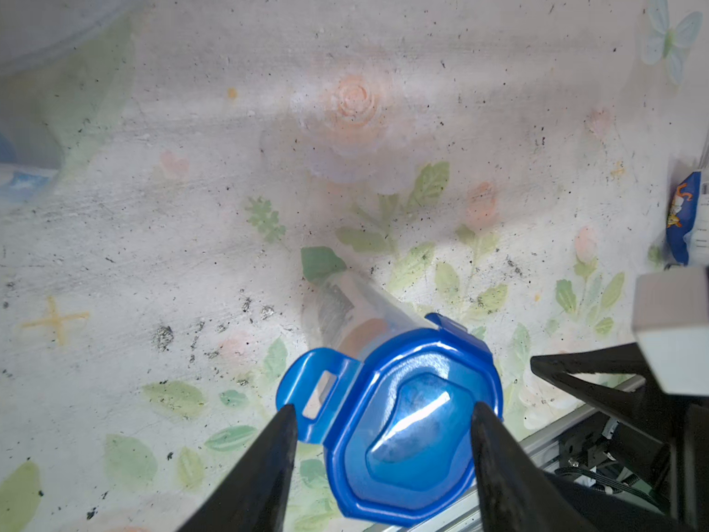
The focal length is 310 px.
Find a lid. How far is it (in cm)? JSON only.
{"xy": [389, 423], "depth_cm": 13.2}
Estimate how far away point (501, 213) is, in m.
0.318
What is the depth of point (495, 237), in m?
0.319
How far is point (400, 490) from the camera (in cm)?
14.0
